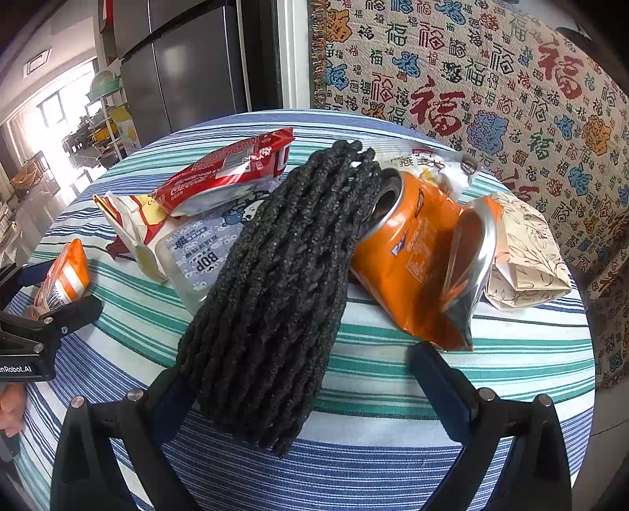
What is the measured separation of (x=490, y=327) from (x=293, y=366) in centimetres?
12.7

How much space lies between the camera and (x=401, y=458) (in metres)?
0.081

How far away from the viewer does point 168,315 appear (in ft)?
0.412

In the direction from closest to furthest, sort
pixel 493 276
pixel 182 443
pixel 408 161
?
1. pixel 182 443
2. pixel 493 276
3. pixel 408 161

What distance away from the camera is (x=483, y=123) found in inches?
12.84

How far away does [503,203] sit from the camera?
131 millimetres

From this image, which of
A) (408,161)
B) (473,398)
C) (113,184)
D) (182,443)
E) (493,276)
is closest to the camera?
(473,398)

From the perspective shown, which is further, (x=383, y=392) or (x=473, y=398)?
(x=383, y=392)

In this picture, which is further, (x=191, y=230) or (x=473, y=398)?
(x=191, y=230)

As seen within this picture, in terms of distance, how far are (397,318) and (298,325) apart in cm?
6.3

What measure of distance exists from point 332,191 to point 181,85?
85.7 cm

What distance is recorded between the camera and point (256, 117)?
0.326 metres

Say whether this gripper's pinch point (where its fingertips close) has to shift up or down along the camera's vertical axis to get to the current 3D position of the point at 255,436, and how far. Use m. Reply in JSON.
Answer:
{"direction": "down", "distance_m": 0.023}

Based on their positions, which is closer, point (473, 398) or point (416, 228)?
point (473, 398)

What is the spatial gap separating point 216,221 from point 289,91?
0.501 metres

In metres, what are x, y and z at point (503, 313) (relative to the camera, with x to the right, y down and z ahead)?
(0.131, 0.028, 0.124)

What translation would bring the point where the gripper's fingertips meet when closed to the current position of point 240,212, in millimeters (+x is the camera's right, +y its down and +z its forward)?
(-41, -70, 2)

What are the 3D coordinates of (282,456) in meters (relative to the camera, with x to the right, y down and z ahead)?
(-0.011, 0.071, 0.072)

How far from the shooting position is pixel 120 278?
5.56 inches

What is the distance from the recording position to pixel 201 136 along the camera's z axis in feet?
0.954

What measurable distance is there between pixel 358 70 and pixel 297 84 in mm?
147

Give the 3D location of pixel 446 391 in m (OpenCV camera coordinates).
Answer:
(0.052, 0.046, 0.073)

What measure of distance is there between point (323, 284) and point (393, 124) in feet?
1.166

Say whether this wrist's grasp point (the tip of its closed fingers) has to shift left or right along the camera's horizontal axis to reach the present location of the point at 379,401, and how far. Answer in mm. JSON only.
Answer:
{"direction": "right", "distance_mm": 32}

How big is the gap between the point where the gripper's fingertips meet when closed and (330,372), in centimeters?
2.6

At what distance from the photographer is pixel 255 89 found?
0.466m

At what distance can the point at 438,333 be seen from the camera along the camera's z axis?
0.110m
